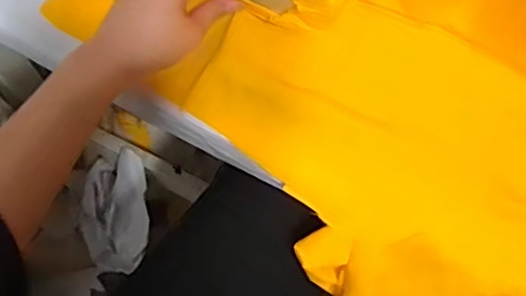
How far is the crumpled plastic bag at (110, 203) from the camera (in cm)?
110.3
